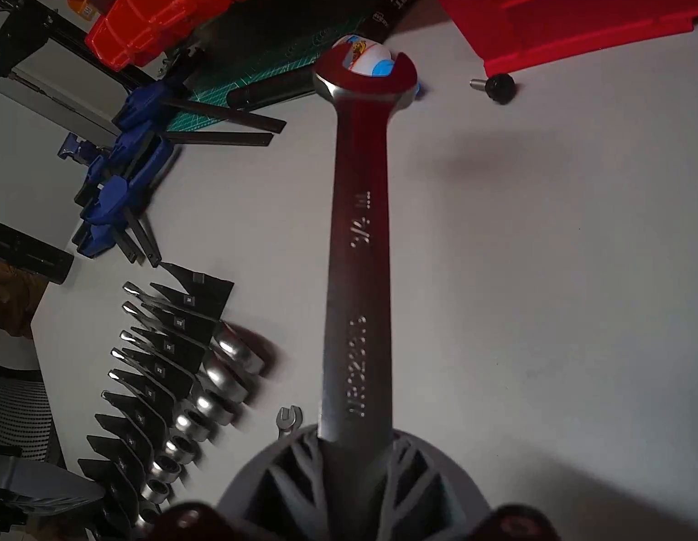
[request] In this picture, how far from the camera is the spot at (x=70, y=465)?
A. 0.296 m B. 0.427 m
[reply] B.
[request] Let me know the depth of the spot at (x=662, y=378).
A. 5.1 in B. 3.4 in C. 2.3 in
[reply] A.
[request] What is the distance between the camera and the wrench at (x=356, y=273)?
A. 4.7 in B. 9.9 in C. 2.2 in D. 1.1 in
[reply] A.
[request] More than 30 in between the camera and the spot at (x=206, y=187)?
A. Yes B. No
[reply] B.
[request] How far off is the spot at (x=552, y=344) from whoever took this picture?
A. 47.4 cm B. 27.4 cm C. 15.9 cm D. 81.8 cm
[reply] C.
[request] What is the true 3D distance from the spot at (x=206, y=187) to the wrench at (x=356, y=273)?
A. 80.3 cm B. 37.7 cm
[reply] B.
